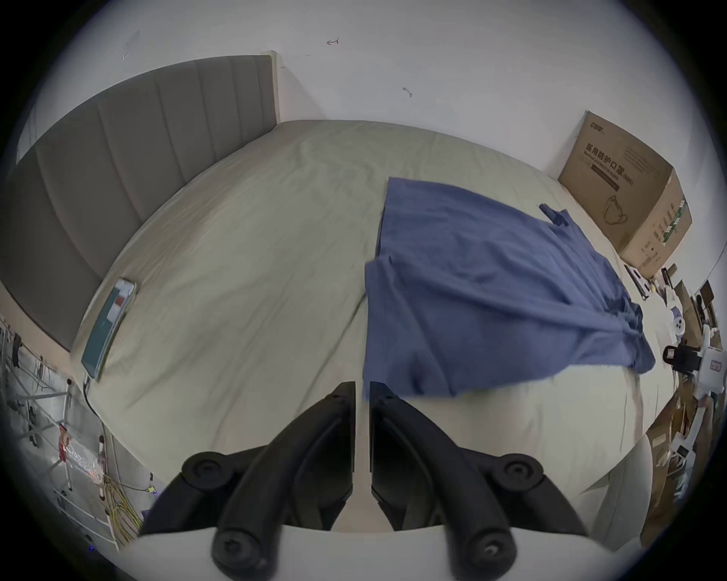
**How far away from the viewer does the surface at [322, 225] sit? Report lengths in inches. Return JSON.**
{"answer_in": 11.5}

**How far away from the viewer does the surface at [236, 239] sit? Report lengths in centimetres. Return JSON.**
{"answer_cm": 26.8}

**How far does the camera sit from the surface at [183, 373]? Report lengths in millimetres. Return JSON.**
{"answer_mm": 156}

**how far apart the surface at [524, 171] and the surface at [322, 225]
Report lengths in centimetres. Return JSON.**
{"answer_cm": 88.1}

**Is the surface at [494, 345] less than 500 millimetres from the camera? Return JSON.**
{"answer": true}

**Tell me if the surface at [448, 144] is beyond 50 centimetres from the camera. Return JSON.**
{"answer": true}

